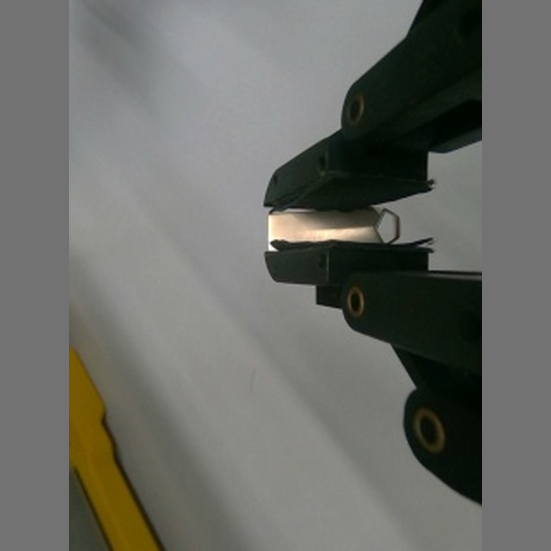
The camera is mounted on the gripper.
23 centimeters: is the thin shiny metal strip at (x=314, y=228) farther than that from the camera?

No

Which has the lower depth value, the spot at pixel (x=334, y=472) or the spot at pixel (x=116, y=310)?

The spot at pixel (x=334, y=472)

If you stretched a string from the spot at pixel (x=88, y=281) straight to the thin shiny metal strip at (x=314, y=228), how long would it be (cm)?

About 21.6 centimeters

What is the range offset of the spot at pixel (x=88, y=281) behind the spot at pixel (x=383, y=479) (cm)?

About 10.2 centimeters

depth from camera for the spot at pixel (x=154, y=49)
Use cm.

About 24.6 centimeters

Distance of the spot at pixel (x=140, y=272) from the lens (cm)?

About 23.6 centimeters

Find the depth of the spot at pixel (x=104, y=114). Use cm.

About 26.6 centimeters

